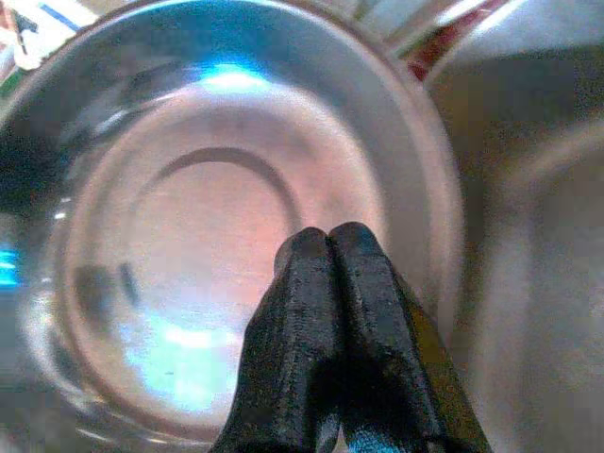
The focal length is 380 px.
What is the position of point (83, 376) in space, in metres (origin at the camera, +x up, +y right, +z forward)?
(-0.057, -0.081, 0.140)

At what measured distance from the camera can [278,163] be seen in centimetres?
15.5

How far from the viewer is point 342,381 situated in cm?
6.3

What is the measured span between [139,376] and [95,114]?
111 millimetres

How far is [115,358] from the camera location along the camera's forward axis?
0.465 ft

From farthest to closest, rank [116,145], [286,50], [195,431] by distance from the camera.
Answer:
[116,145], [286,50], [195,431]

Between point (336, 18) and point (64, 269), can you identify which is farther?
point (64, 269)

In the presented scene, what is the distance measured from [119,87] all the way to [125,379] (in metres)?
0.12

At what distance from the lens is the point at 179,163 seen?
0.538 ft

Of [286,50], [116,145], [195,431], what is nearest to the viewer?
[195,431]

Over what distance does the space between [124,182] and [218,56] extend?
6.8cm

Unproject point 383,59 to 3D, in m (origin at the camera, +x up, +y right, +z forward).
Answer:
(0.055, 0.028, 0.128)

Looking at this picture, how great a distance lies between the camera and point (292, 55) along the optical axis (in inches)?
5.72

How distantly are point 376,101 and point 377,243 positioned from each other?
2.77 inches

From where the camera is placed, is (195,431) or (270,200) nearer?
(195,431)

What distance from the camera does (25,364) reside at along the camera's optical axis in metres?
0.14

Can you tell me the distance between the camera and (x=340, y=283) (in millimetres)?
74

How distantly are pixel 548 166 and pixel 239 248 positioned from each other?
0.27m

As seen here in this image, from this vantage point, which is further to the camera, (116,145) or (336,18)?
(116,145)

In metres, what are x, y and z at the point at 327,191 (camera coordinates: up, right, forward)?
(0.012, 0.010, 0.147)

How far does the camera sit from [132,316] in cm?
14.7

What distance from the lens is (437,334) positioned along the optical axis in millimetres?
62

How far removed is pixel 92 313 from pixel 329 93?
0.419 ft
